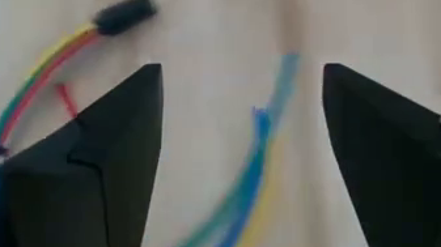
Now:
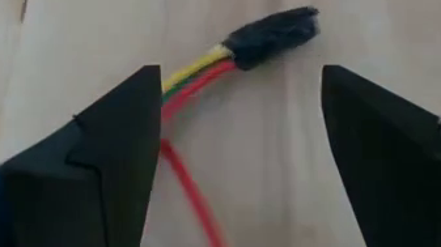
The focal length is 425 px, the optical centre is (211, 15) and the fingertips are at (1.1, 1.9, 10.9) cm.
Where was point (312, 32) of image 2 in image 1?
[152, 9]
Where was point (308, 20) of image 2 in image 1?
out of view
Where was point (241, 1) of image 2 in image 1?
out of view
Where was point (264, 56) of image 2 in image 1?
[123, 25]
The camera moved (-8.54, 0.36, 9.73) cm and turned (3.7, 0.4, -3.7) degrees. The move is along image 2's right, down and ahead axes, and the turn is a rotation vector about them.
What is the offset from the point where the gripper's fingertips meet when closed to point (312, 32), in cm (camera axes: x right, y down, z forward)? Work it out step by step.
Same point in image 1: (152, 9)
Lens distortion: small
Without the rotation = (152, 9) rotated by (-3.7, -0.4, 3.7) degrees = (149, 33)
Disparity in x = 149 − 312 = -163 px
Pixels from centre = 149 − 211 = -62 px
Depth = (focal length × move right − pixels from centre × move ahead) ÷ disparity = (425 × (-8.54) − (-62) × 9.73) ÷ (-163) = (-3629.5 − (-603.26)) ÷ (-163) = -3026.24 ÷ (-163) = 18.6 cm
Right of the camera = (x − centre x) × depth ÷ focal length = (312 − 211) × 18.6 ÷ 425 = 4.4 cm
Down from the camera = (y − centre y) × depth ÷ focal length = (32 − 15) × 18.6 ÷ 425 = 0.7 cm
From the fingertips = (right, down, depth) − fingertips = (4.4, 0.7, 18.6) − (1.1, 1.9, 10.9) = (3.3, -1.2, 7.7) cm
Between the fingers? no
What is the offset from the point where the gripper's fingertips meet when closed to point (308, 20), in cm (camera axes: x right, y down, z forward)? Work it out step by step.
Same point in image 1: out of view, so can't triangulate
Depth ≈ 19.0 cm
Right of the camera = (x − centre x) × depth ÷ focal length = (308 − 211) × 19.0 ÷ 425 = 4.3 cm
Down from the camera = (y − centre y) × depth ÷ focal length = (20 − 15) × 19.0 ÷ 425 = 0.2 cm
From the fingertips = (right, down, depth) − fingertips = (4.3, 0.2, 19.0) − (1.1, 1.9, 10.9) = (3.2, -1.7, 8.1) cm
Between the fingers? no
